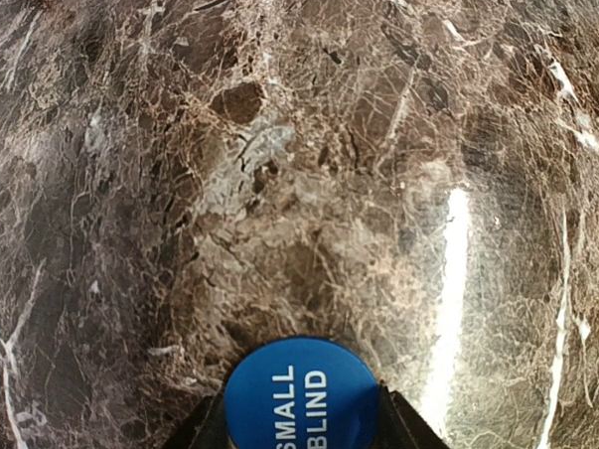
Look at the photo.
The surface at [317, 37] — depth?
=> 11.0 centimetres
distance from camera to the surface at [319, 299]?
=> 10.0 centimetres
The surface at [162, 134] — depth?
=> 10.6 centimetres
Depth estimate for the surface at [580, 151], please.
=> 10.4 centimetres
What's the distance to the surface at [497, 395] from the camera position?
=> 9.5 centimetres
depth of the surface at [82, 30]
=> 11.3 centimetres
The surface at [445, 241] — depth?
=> 10.1 centimetres
